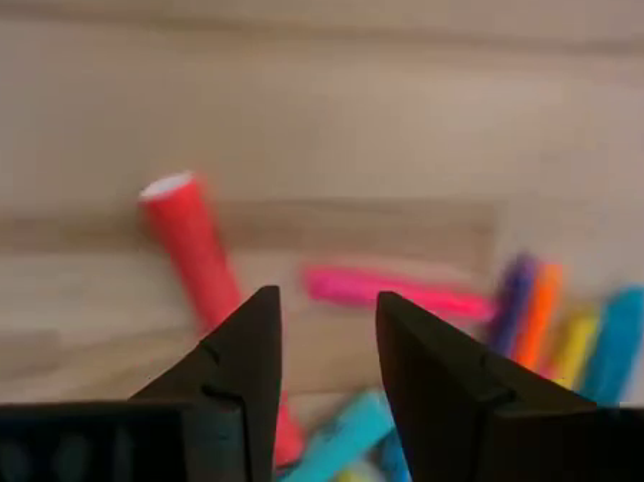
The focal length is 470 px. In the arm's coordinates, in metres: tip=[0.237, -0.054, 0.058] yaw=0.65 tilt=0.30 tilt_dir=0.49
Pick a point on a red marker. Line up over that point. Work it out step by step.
Red marker: pixel (193, 253)
Where the gripper would land: (273, 222)
Error right in the picture ≈ -0.027 m
Error up in the picture ≈ -0.006 m
Picture right, in the arm's axes = (cos(yaw), sin(yaw)) = (cos(0.65), sin(0.65)) = (0.796, 0.605)
Picture up, in the arm's axes = (-sin(yaw), cos(yaw)) = (-0.605, 0.796)
Move = error right * picture right + error up * picture up = -0.027 * (0.796, 0.605) + (-0.006) * (-0.605, 0.796) = (-0.018, -0.021) m
Target = tip + move = (0.237, -0.054) + (-0.018, -0.021) = (0.219, -0.075) m
Distance to move = sqrt((-0.018)^2 + (-0.021)^2) = 0.028 m
Lined up to begin with (within 0.02 m)? 0.028 >= 0.02, so no
